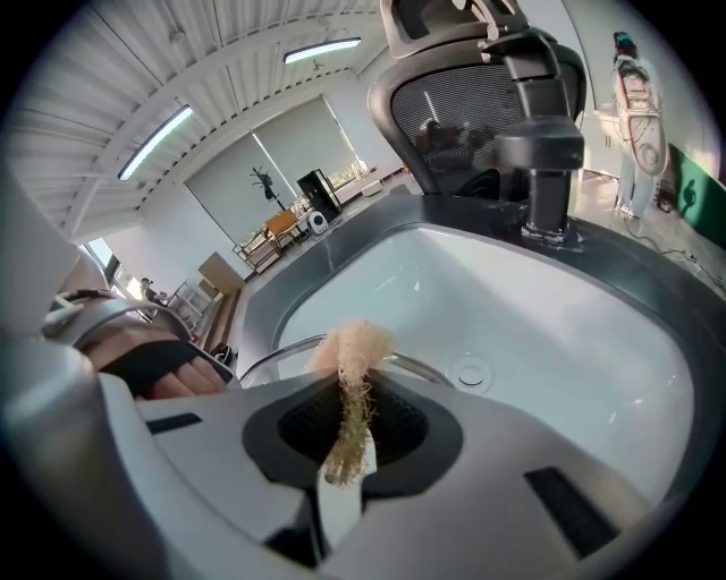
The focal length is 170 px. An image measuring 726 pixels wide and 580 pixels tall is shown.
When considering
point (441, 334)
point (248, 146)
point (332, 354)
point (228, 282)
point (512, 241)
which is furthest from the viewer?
point (228, 282)

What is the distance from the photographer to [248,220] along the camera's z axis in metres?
3.06

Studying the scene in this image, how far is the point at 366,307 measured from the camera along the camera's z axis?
278mm

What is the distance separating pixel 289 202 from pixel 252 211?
80.3 centimetres

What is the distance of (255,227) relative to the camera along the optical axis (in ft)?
10.41

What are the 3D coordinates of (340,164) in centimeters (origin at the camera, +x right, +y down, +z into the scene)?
(-42.8, -270.1, 332.1)

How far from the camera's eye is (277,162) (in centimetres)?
283.3

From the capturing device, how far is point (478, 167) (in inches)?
11.67

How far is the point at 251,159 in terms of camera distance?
2.60 metres

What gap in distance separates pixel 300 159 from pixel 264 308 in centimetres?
392.9

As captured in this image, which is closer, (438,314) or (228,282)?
(438,314)

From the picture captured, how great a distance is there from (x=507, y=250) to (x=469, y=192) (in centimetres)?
29.4

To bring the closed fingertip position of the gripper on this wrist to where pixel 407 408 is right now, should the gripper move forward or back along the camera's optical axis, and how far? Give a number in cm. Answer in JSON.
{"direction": "back", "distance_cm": 4.3}

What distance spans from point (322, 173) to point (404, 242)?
380.5cm

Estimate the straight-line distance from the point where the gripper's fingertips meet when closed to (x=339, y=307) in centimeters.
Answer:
17.6

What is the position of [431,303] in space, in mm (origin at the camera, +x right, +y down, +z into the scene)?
(112, 26, 257)

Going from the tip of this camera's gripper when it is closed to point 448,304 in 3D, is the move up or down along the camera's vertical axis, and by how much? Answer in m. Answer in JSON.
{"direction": "up", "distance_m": 0.026}

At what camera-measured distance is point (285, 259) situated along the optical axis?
3250 millimetres

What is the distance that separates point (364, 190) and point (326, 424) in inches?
154.35

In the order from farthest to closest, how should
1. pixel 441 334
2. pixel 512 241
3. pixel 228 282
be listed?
pixel 228 282 → pixel 441 334 → pixel 512 241

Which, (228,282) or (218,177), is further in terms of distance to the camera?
(228,282)

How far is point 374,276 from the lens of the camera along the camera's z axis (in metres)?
0.29

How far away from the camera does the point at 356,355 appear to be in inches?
3.61

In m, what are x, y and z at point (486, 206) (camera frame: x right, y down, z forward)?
(0.191, -0.121, 0.212)

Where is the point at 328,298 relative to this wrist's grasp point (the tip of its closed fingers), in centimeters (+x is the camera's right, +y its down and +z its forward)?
(-4.7, -3.2, 18.0)

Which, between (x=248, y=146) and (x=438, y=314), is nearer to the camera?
(x=438, y=314)

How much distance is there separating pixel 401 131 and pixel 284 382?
0.39 m
